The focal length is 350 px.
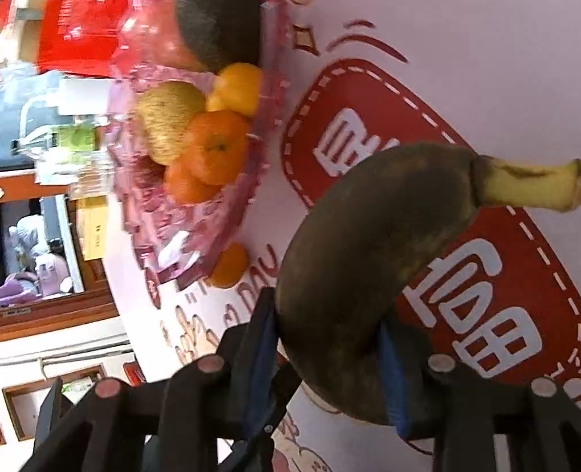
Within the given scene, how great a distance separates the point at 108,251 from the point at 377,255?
73.5 centimetres

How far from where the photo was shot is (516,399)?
0.07 meters

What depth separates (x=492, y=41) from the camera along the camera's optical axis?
0.372ft

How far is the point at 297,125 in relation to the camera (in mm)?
209

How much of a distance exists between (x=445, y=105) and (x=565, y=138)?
0.188ft

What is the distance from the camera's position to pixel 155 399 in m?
0.08

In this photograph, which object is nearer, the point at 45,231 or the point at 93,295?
the point at 93,295

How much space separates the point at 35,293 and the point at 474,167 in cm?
165.9

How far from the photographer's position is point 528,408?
0.06 m

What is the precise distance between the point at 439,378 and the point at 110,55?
0.48 m

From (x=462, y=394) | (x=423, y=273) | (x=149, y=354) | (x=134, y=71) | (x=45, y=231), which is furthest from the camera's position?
(x=45, y=231)

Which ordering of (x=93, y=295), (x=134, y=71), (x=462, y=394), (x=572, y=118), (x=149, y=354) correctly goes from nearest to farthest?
(x=462, y=394)
(x=572, y=118)
(x=134, y=71)
(x=149, y=354)
(x=93, y=295)

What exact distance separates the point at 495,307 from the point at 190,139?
0.602 ft

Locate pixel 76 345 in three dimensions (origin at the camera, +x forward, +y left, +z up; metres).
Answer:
(1.354, 1.005, -0.525)

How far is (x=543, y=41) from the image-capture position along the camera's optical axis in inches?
3.81

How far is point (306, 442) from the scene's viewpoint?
26.7 centimetres

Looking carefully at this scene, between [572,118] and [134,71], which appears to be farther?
[134,71]

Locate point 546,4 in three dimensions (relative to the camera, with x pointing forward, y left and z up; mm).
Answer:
(90, -104, 94)

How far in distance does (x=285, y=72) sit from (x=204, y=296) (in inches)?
9.08

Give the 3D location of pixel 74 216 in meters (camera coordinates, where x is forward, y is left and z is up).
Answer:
(1.532, 1.103, 0.073)

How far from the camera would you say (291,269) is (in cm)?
10.2

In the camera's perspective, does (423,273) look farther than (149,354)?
No

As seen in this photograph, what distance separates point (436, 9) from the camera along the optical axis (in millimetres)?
128
